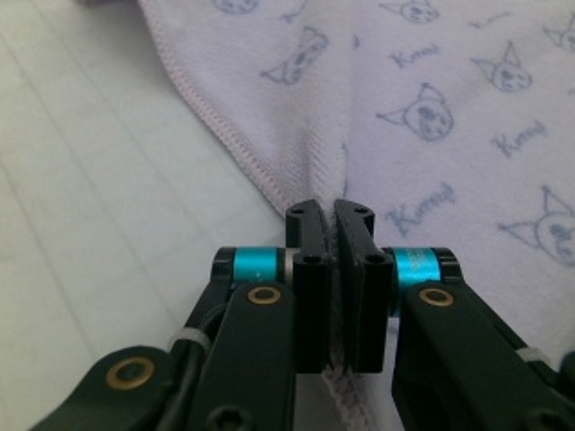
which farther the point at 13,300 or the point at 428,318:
the point at 13,300
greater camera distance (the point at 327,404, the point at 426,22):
the point at 426,22
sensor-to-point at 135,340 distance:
0.100 metres
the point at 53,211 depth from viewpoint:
0.119 metres
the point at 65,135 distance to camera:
0.137 metres
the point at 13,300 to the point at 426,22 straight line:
0.206 metres
